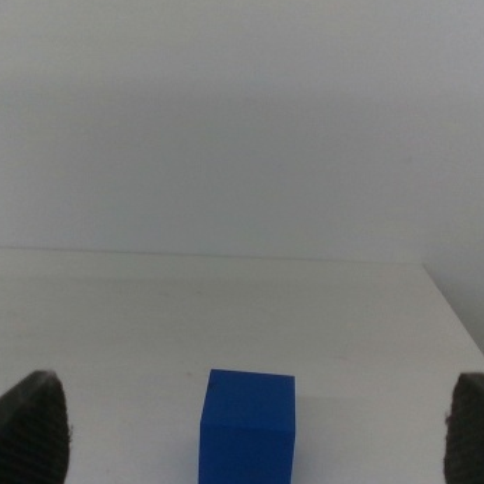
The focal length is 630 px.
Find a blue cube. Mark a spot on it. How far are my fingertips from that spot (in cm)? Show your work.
Where the fingertips would meet: at (257, 418), depth ≈ 11.9 cm
Blue cube: at (248, 420), depth ≈ 32.9 cm
Ahead = object depth − fingertip depth = 32.9 − 11.9 = 21.0 cm
Right of the fingertips ≈ 0.8 cm
Down from the fingertips ≈ 5.8 cm
Distance = √(ahead² + right² + down²) = √(21.0² + 0.8² + 5.8²) = 21.8 cm
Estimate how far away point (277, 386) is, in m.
0.358
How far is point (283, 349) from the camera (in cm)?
50.1
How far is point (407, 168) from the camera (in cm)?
62.9
